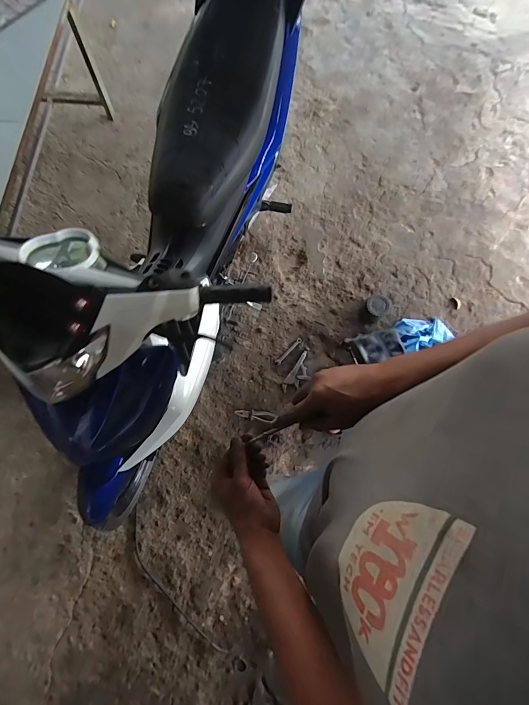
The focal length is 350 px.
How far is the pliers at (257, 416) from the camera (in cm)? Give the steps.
Opposite edges: (234, 413), (276, 417)
Actual size across the view: about 18.0 cm
Size in the image = sqrt((276 - 234)^2 + (417 - 413)^2) = 42 px
Depth = focal length * actual size / size in the image = 350 * 18.0 / 42 = 150.0 cm
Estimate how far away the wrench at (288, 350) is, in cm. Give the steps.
Opposite edges: (274, 365), (301, 338)
Actual size across the view: about 17.1 cm
Size in the image = sqrt((301 - 274)^2 + (365 - 338)^2) = 38 px
Depth = focal length * actual size / size in the image = 350 * 17.1 / 38 = 157.5 cm
